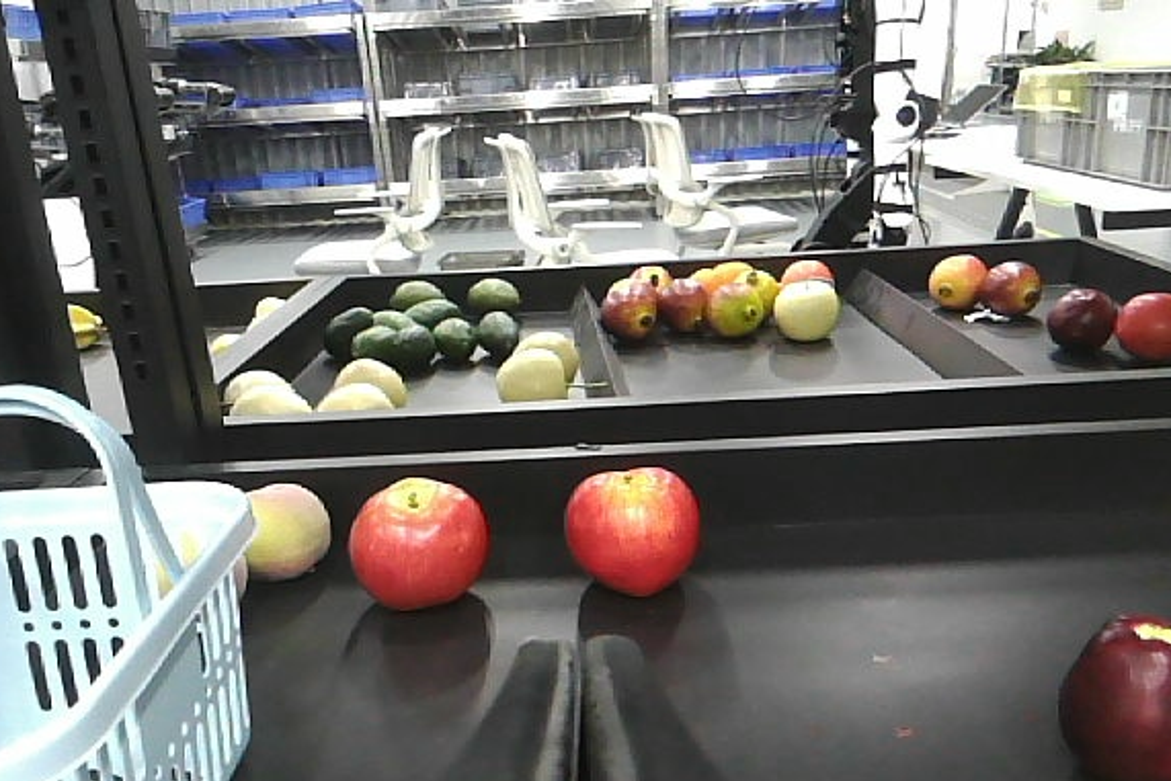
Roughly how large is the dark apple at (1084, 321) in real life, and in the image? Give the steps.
Physical span ≈ 7.0 cm
Edges: (1061, 298), (1104, 341)
Span in the image = √((1104 - 1061)² + (341 - 298)²) = 61 px
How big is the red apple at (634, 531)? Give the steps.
Physical span ≈ 9.6 cm
Edges: (564, 531), (698, 531)
Span in the image = 698 - 564 = 134 px
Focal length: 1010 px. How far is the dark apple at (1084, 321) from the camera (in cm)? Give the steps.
Depth = focal length · physical span / span in the image = 1010 · 7.0 / 61 = 115.9 cm
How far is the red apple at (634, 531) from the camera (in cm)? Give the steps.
Depth = focal length · physical span / span in the image = 1010 · 9.6 / 134 = 72.4 cm
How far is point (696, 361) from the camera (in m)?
1.29
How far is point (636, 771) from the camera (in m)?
0.09
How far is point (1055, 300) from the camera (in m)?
1.47
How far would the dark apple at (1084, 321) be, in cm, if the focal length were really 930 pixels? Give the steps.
Depth = focal length · physical span / span in the image = 930 · 7.0 / 61 = 106.7 cm
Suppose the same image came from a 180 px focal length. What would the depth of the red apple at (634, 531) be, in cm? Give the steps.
Depth = focal length · physical span / span in the image = 180 · 9.6 / 134 = 12.9 cm
